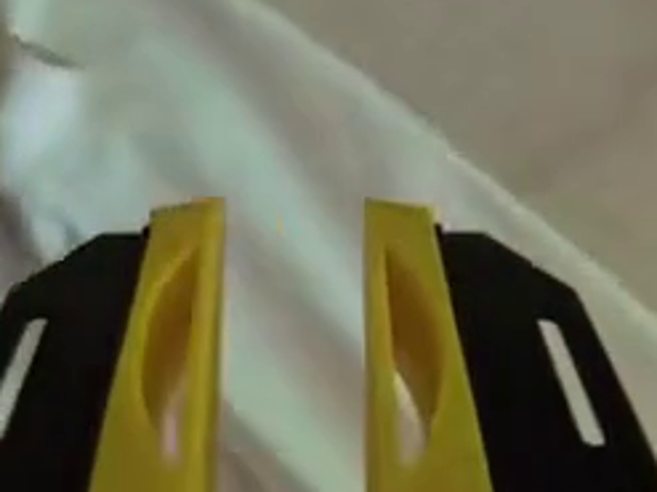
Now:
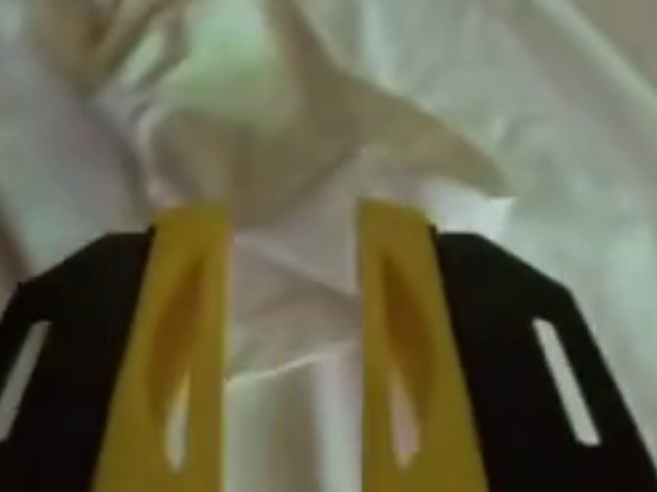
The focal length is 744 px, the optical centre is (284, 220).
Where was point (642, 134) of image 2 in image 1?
[230, 20]
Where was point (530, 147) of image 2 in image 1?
[132, 51]
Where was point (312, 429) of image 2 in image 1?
out of view
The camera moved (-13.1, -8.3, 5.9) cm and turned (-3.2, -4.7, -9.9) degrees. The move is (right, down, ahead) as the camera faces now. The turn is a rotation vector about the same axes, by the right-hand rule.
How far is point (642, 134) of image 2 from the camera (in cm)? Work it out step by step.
Match in image 1: (230, 20)
Lens distortion: too large to triangulate
Depth by eye ~ 29.6 cm
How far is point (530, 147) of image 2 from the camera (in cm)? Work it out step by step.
Match in image 1: (132, 51)
Lens distortion: too large to triangulate
Depth by eye ~ 29.9 cm
